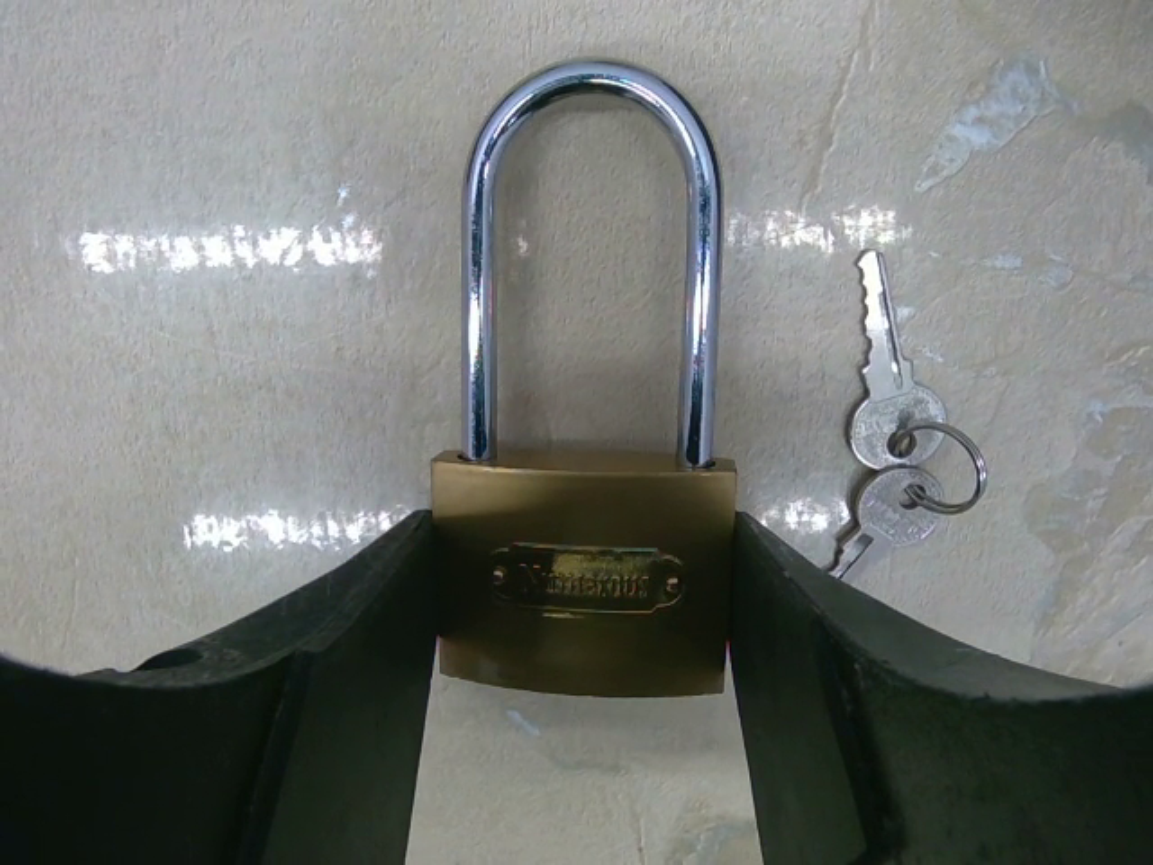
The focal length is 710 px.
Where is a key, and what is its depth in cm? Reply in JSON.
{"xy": [890, 523], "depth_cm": 15.1}
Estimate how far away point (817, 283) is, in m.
0.138
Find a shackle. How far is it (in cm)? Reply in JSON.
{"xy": [586, 76], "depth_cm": 12.1}
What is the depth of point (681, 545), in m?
0.131
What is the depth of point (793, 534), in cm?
15.2
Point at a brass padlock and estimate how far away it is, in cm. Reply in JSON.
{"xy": [586, 563], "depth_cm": 13.2}
